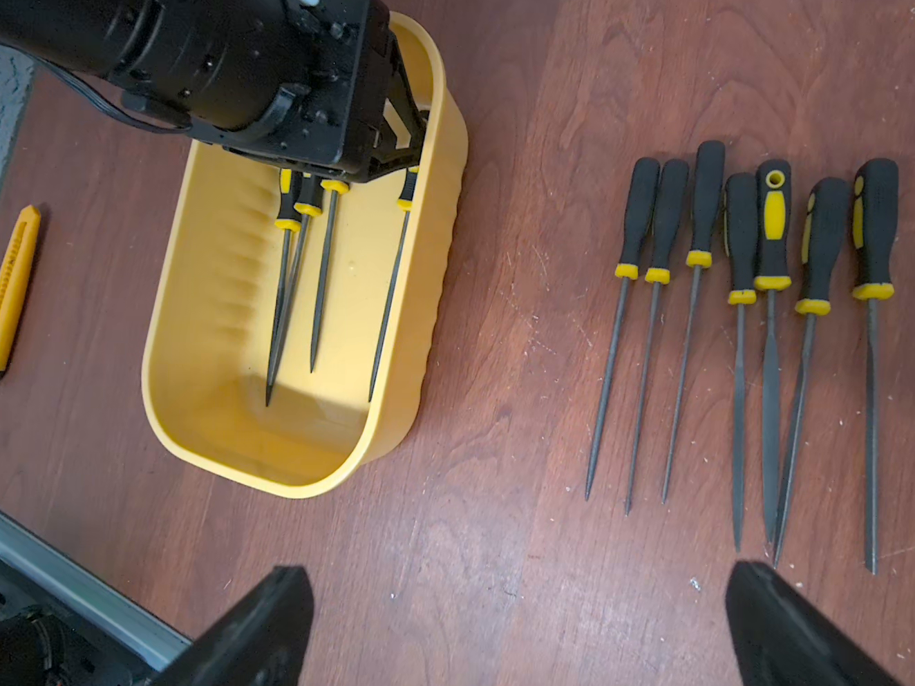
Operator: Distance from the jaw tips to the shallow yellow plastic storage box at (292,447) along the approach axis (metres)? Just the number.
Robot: 0.162
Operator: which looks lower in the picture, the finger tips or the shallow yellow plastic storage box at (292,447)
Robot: the finger tips
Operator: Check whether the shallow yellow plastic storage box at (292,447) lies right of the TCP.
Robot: no
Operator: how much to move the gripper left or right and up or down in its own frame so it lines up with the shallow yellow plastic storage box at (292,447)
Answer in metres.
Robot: left: 0.143, down: 0.099
